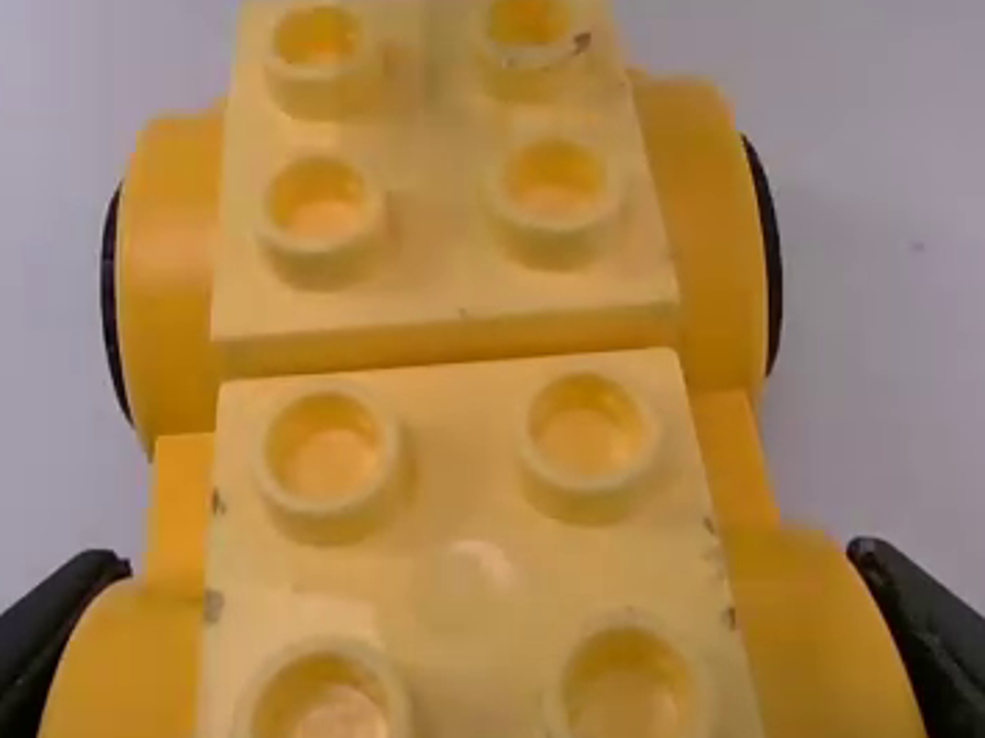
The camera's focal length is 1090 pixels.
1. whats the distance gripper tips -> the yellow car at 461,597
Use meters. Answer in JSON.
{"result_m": 0.034}
